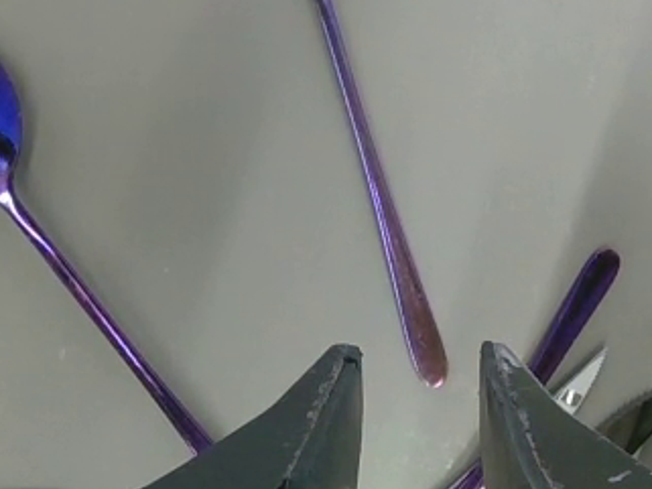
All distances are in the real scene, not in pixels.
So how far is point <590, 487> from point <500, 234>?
Somewhere around 19.8 cm.

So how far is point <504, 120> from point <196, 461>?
Somewhere around 20.5 cm.

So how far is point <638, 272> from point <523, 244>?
Somewhere around 4.6 cm.

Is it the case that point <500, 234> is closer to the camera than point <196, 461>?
Nope

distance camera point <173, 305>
Roughly 25.8 cm.

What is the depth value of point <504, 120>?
Roughly 27.0 cm from the viewpoint.

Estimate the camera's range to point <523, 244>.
That's 27.2 cm.

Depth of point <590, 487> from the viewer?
Approximately 7.8 cm.

